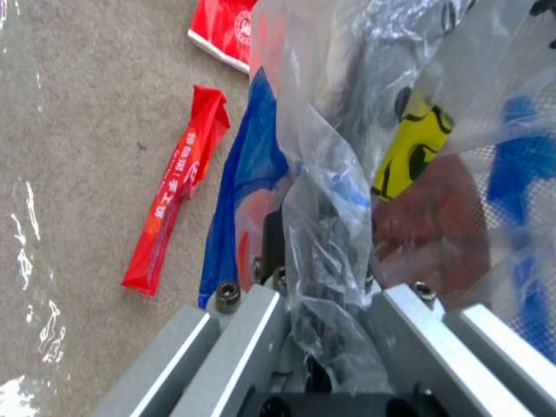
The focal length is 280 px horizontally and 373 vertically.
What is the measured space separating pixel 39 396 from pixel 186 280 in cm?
17.5

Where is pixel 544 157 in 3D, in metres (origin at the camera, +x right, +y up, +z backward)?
(0.164, 0.024, -0.173)

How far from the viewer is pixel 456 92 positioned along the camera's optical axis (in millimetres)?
139

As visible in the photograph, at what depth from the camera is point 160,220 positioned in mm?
358

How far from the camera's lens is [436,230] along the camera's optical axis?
0.207 meters

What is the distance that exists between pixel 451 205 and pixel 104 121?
39.9cm

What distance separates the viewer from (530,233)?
179 millimetres

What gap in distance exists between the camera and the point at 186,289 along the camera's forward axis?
39.1 centimetres

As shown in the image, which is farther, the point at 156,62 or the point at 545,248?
the point at 156,62

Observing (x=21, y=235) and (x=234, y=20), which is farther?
(x=234, y=20)

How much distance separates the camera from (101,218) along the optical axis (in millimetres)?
350

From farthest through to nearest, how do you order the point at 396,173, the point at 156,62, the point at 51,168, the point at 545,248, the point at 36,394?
the point at 156,62 > the point at 51,168 > the point at 36,394 > the point at 545,248 > the point at 396,173

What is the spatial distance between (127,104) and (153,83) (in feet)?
0.152

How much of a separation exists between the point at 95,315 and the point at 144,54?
10.93 inches

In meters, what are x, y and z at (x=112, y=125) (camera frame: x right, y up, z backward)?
(-0.219, 0.083, -0.374)

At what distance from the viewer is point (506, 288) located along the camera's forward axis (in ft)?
0.613

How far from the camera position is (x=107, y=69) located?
38.2 cm

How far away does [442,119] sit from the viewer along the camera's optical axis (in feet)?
0.471

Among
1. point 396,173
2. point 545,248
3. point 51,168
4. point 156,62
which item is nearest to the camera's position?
point 396,173

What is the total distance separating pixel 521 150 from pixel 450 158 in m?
0.040

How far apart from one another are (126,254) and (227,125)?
0.650 feet

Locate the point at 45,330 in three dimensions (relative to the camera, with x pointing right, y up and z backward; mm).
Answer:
(-254, -101, -307)
